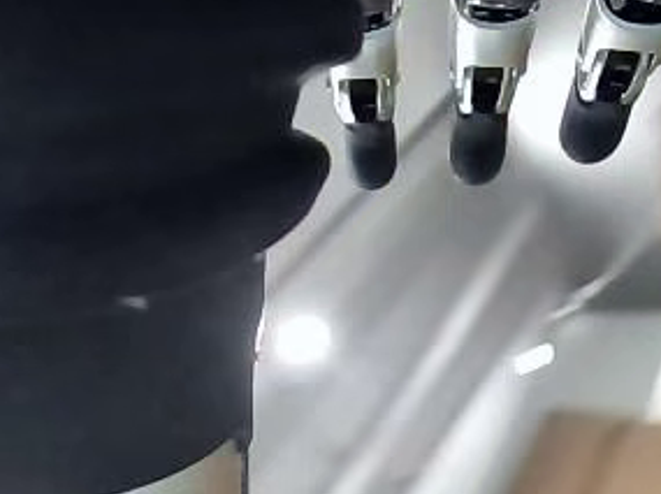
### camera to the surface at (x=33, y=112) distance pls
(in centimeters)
4.8cm

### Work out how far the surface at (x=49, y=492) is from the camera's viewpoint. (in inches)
2.4in

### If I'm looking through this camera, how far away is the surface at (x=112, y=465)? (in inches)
2.4in

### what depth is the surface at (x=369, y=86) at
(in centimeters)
15.6cm

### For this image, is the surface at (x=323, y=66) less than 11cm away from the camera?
yes

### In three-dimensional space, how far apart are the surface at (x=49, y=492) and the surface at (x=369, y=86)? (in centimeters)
11.5cm

